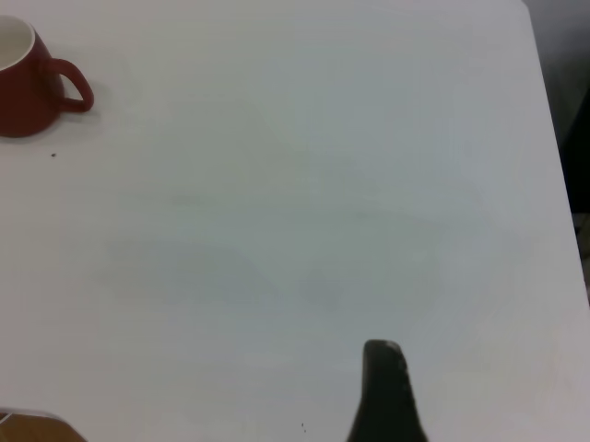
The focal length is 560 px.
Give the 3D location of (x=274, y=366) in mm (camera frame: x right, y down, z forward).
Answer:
(-13, 114, 453)

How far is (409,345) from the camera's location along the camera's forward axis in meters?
0.465

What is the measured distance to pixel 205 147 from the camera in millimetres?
557

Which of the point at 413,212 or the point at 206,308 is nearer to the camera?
the point at 206,308

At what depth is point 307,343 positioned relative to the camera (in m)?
0.464

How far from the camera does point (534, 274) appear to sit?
1.642ft

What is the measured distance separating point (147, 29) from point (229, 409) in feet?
1.404

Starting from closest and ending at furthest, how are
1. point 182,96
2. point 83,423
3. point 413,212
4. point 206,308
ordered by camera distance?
1. point 83,423
2. point 206,308
3. point 413,212
4. point 182,96

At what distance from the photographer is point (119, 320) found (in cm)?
46.8

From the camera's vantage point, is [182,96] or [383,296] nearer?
[383,296]

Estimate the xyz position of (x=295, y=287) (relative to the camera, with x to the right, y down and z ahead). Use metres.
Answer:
(0.005, 0.054, 0.487)

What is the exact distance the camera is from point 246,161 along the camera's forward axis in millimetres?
550

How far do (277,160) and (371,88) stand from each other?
0.454 feet

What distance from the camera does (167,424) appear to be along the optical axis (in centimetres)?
43.0

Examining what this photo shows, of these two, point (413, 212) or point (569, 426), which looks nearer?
point (569, 426)

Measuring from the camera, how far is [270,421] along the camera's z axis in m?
0.433

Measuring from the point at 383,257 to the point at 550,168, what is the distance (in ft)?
0.659

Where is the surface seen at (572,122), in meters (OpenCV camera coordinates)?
(0.483, -0.177, 0.970)

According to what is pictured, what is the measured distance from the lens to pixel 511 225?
52.5cm

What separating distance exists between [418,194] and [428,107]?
111 mm

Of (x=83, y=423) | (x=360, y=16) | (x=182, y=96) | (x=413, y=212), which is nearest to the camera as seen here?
(x=83, y=423)

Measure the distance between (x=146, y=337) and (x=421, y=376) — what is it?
22.6cm

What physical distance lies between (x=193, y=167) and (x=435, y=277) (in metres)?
0.250
